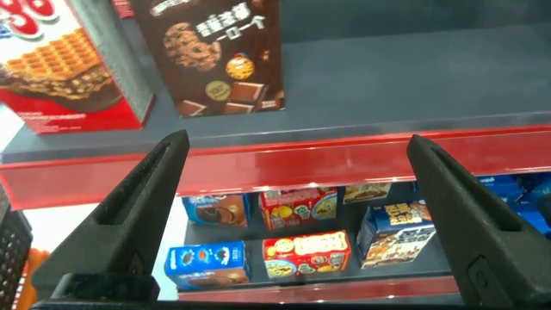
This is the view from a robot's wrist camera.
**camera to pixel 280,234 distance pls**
0.541 m

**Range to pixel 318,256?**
0.446 m

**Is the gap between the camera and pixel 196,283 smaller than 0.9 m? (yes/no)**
yes

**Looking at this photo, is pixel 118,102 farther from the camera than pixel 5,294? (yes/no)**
no

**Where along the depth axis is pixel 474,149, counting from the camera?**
0.208 m

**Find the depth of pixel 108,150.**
0.208 m

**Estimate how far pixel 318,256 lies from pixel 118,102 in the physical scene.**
0.362 m

